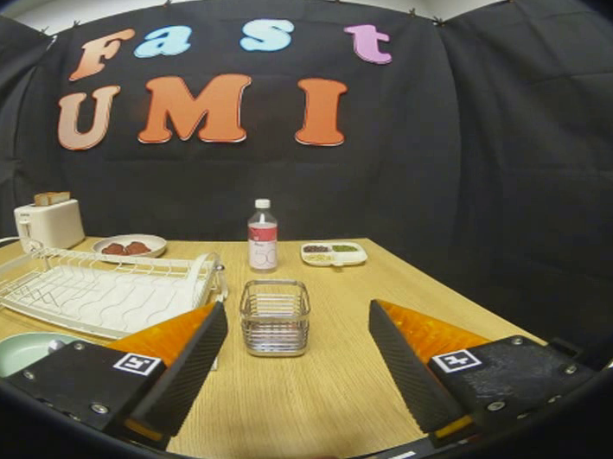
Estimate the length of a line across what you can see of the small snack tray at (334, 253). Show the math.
Physical size ≈ 16.2 cm
Edge pixels: (300, 254), (367, 254)
Apparent size = 367 − 300 = 67 px
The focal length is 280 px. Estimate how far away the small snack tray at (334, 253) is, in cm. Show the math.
Distance = focal length × physical size ÷ apparent size = 280 × 16.2 ÷ 67 = 67.7 cm
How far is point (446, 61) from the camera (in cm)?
81.3
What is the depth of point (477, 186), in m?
0.811
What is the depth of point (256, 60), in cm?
78.1
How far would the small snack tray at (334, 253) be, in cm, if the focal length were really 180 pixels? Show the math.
Distance = focal length × physical size ÷ apparent size = 180 × 16.2 ÷ 67 = 43.5 cm
